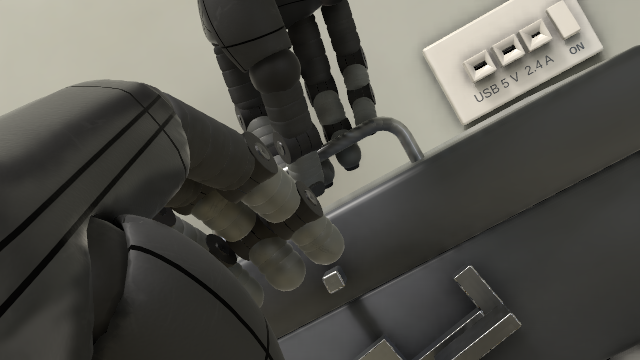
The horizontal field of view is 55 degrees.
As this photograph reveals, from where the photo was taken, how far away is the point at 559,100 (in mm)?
195

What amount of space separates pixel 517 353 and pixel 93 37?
594 millimetres

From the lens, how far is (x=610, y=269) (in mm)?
194

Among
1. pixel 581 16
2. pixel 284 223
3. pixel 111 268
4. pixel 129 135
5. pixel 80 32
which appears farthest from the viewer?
pixel 80 32

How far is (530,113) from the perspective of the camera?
19.6 centimetres

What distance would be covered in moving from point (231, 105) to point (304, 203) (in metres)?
0.499

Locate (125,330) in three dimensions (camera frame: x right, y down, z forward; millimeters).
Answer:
(-23, 18, 73)

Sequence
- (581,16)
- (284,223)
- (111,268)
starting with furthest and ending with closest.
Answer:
(581,16) > (284,223) > (111,268)

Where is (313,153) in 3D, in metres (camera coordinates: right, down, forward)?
(-0.003, -0.010, 0.237)

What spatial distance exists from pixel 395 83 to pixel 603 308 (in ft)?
1.471

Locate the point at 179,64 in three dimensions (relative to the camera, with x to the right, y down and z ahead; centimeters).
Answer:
(-15.0, -12.3, 64.9)

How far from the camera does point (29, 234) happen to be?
0.211 feet

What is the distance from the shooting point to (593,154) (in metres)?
0.194

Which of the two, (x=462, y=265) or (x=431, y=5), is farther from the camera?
(x=431, y=5)

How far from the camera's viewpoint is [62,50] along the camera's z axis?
66.5 cm

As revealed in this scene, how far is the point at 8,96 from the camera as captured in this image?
0.674 metres

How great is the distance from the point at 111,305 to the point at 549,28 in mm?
592

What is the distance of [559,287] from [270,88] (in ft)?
0.390

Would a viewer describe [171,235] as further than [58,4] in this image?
No

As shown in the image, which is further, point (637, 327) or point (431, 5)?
point (431, 5)

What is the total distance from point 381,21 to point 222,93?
0.595 ft

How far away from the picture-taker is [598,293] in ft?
0.640

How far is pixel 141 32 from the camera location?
653 millimetres
